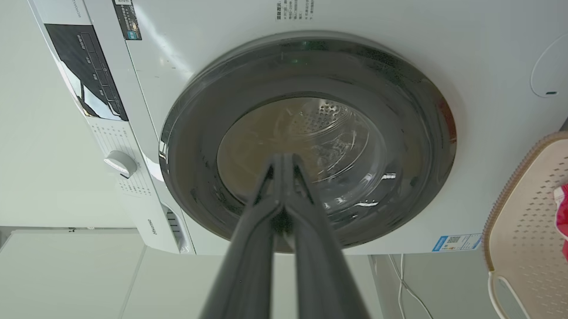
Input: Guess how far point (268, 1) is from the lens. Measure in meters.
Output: 0.347
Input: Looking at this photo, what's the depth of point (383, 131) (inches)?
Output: 18.5
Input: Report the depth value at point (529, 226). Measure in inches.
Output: 20.2
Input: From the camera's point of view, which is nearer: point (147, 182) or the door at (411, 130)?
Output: door at (411, 130)
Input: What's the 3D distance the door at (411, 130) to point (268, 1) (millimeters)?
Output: 280
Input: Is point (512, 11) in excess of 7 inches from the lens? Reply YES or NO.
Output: YES.
